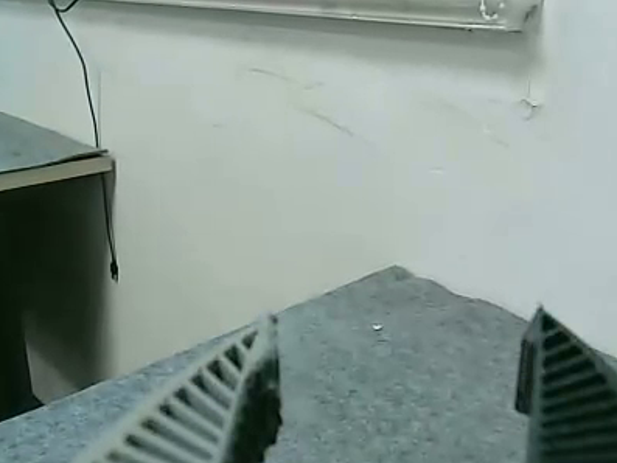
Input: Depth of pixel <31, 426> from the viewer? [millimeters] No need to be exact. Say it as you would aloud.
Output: Four hundred fifty millimetres.
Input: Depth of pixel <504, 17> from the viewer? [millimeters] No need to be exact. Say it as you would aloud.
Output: Four hundred eighty-four millimetres.
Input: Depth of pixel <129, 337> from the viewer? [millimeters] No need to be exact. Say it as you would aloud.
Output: One thousand one hundred thirty-six millimetres.
